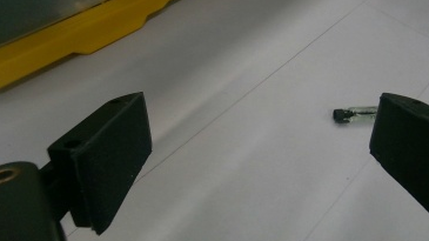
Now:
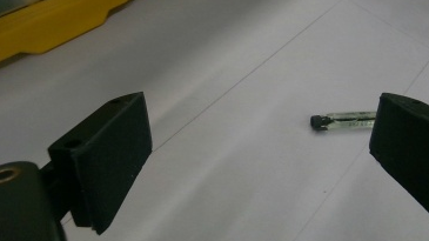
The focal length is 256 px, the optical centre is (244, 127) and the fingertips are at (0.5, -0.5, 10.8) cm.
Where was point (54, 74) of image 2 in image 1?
[100, 72]
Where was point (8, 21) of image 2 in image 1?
[64, 26]
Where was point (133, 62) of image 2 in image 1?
[166, 63]
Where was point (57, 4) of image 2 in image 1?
[104, 10]
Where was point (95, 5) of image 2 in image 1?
[136, 11]
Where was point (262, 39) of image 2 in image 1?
[286, 41]
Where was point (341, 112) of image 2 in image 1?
[362, 106]
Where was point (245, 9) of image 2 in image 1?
[269, 14]
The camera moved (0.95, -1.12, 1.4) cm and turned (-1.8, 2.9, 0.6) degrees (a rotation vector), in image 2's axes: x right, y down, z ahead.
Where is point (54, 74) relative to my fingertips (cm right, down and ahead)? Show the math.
Same point in image 1: (100, 72)
Lens distortion: small
Without the rotation = (100, 72) rotated by (1.8, -2.9, -0.6) degrees = (81, 63)
Parallax in x = 81 - 54 = 27 px
Pixels from centre = 81 - 244 = -163 px
Depth = (focal length * move right - pixels from centre * move ahead) / parallax = (256 * 0.95 - (-163) * 1.4) / 27 = (243.2 - (-228.2)) / 27 = 471.4 / 27 = 17.5 cm
Right of the camera ≈ -13.2 cm
Down from the camera ≈ -3.6 cm
Offset = (right, down, depth) - fingertips = (-13.2, -3.6, 17.5) - (0.5, -0.5, 10.8) = (-13.7, -3.1, 6.7) cm
Between the fingers? no
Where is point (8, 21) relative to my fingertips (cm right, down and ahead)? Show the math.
Same point in image 1: (64, 26)
Lens distortion: small
Without the rotation = (64, 26) rotated by (1.8, -2.9, -0.6) degrees = (40, 15)
Parallax in x = 40 - 8 = 32 px
Pixels from centre = 40 - 244 = -204 px
Depth = (focal length * move right - pixels from centre * move ahead) / parallax = (256 * 0.95 - (-204) * 1.4) / 32 = (243.2 - (-285.6)) / 32 = 528.8 / 32 = 16.5 cm
Right of the camera = (x - centre x) * depth / focal length = (8 - 244) * 16.5 / 256 = -15.2 cm
Down from the camera = (y - centre y) * depth / focal length = (21 - 127) * 16.5 / 256 = -6.8 cm
Offset = (right, down, depth) - fingertips = (-15.2, -6.8, 16.5) - (0.5, -0.5, 10.8) = (-15.7, -6.3, 5.7) cm
Between the fingers? no
